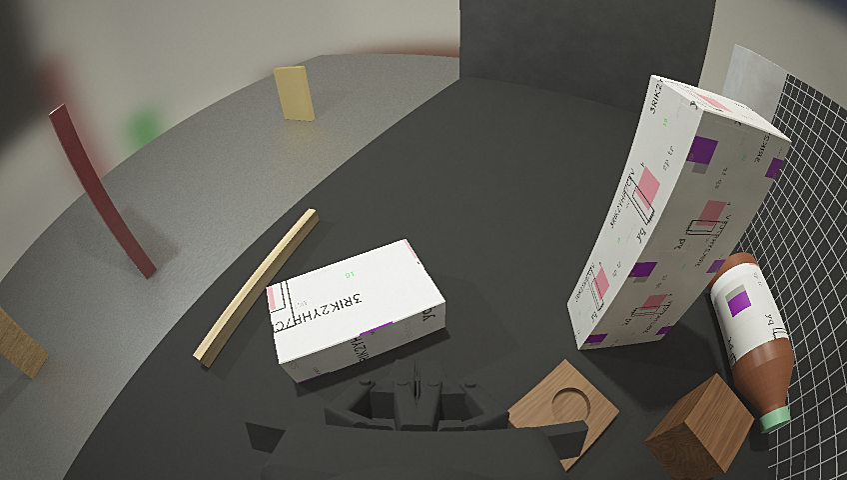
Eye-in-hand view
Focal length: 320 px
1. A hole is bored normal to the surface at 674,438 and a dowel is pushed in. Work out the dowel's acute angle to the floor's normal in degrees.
90
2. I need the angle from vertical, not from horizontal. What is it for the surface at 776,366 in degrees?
48
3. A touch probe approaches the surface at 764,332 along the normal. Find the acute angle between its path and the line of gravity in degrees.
36
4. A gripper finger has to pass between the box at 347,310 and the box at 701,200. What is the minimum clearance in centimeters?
11.3
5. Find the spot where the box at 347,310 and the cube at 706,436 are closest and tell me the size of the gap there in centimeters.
19.4
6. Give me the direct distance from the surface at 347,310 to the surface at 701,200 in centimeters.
24.4
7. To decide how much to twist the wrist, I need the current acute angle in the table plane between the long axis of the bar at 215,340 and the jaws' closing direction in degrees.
71
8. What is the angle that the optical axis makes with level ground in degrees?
44
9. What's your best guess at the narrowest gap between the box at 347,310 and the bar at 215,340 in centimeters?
3.6
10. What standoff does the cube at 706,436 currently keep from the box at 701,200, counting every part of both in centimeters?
6.1
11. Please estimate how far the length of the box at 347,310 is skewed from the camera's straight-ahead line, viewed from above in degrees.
67
